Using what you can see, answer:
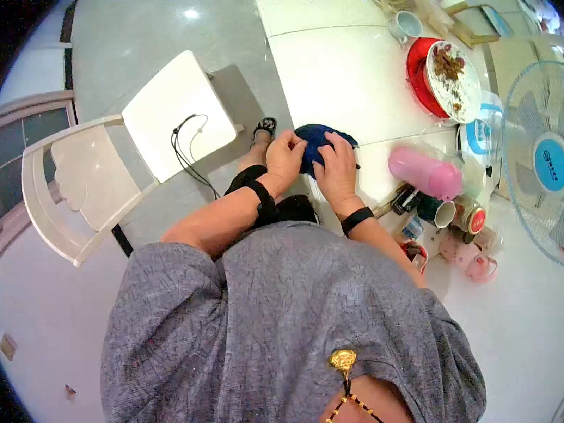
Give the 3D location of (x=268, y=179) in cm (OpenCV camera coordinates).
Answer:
(-2.6, -5.9, 40.0)

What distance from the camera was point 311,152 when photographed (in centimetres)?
45.3

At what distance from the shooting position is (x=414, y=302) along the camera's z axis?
0.197m

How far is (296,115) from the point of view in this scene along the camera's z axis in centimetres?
44.1

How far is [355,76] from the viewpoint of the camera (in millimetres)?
410

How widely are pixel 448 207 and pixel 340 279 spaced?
47.8cm

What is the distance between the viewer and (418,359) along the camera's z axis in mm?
141

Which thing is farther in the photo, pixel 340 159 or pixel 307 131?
pixel 307 131

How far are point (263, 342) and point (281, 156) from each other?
33.9cm

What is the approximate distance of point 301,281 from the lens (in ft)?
0.634

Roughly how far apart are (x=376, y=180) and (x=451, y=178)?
0.697 ft

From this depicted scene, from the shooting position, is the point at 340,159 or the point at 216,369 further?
the point at 340,159

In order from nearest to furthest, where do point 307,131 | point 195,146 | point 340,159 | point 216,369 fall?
1. point 216,369
2. point 340,159
3. point 307,131
4. point 195,146

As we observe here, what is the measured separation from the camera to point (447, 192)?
0.311 metres

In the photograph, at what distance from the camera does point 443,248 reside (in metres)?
0.602

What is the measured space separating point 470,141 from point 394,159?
273 millimetres

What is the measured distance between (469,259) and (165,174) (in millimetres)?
1119

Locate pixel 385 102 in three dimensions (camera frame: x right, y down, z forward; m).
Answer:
(0.235, -0.265, 0.425)

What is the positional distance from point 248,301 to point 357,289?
0.353ft

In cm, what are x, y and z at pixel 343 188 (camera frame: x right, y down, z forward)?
(12.1, -4.7, 41.4)

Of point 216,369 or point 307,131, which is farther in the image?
point 307,131

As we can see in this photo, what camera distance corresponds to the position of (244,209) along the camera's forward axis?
0.355 m

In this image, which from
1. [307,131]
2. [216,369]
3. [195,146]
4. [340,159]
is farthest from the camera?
[195,146]
